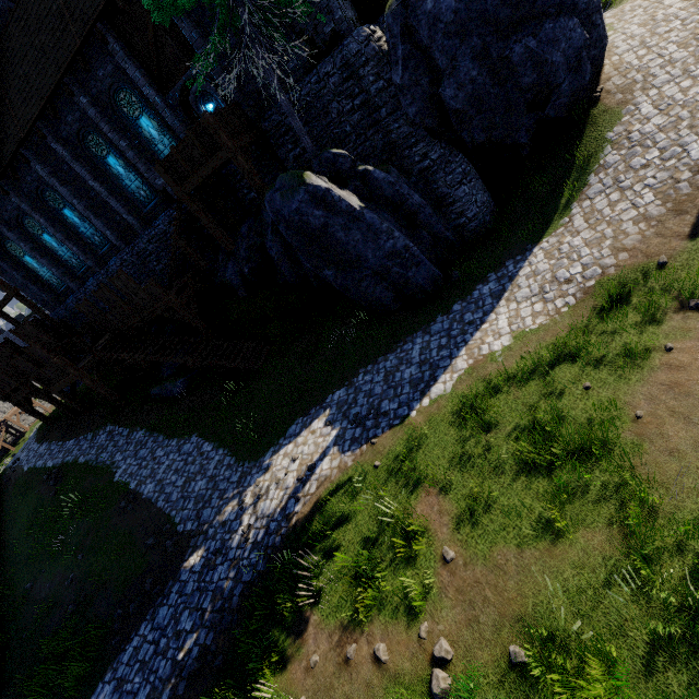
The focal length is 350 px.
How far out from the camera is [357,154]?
14109 millimetres

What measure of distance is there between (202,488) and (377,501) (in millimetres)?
7566

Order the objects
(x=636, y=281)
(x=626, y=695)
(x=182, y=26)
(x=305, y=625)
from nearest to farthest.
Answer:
1. (x=626, y=695)
2. (x=305, y=625)
3. (x=636, y=281)
4. (x=182, y=26)

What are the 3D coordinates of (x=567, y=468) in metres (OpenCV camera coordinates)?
(4.08, 2.22, 6.55)

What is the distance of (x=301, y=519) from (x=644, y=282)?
33.8 ft

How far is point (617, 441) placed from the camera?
20.9ft

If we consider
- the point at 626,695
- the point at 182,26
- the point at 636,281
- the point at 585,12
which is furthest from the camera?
the point at 182,26

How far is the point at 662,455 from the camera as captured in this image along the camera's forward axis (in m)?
5.86

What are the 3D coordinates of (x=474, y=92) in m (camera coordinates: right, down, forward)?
(3.96, -8.14, 11.05)

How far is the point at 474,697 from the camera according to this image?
16.9 ft

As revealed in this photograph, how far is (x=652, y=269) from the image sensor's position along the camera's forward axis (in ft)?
27.1

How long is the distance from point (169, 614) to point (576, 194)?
17405 mm

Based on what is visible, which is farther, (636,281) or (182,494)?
(182,494)

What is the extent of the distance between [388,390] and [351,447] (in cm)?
211

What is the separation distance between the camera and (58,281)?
2328cm

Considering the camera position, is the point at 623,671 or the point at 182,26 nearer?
the point at 623,671

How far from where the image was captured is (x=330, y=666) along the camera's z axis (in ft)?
21.3

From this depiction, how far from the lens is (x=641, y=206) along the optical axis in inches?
365

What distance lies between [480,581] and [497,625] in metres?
0.64

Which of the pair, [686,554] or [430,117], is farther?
[430,117]

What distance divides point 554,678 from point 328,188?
39.6ft

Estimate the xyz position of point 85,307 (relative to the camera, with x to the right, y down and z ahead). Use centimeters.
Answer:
(-1377, -220, 1825)

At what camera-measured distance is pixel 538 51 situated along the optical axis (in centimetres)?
1039
